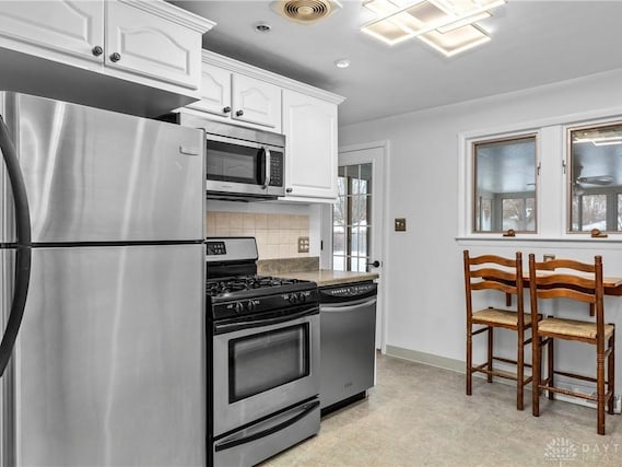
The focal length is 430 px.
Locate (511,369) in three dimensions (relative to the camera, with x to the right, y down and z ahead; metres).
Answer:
(1.63, 1.10, 3.50)

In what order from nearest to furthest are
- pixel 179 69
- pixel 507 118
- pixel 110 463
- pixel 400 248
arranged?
pixel 110 463 < pixel 179 69 < pixel 507 118 < pixel 400 248

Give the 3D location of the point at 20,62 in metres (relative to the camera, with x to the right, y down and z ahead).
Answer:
(-1.14, -0.67, 1.71)

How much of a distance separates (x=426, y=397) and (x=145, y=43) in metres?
2.88

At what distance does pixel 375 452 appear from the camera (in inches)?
94.5

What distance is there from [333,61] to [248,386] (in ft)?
6.75

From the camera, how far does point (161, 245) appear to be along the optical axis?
182cm

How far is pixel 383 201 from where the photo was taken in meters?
4.31

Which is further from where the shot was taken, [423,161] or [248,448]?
[423,161]

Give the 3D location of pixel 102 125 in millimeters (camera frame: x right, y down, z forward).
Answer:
(-786, -408, 1641)

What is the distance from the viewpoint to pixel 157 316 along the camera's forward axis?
5.90 ft

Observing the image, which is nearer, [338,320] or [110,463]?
[110,463]

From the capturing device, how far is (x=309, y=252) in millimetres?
3565

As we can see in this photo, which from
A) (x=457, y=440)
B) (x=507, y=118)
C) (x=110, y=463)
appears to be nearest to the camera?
(x=110, y=463)

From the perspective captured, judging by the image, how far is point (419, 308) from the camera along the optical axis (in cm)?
406

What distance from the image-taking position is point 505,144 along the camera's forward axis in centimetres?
361

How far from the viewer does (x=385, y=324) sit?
14.1 ft

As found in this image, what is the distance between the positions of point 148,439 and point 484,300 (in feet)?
9.33

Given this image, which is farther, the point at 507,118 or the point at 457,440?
the point at 507,118

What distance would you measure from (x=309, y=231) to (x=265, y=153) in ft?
3.55

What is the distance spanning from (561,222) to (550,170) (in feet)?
1.34

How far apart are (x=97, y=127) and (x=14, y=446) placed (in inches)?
44.7

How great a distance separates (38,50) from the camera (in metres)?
1.66
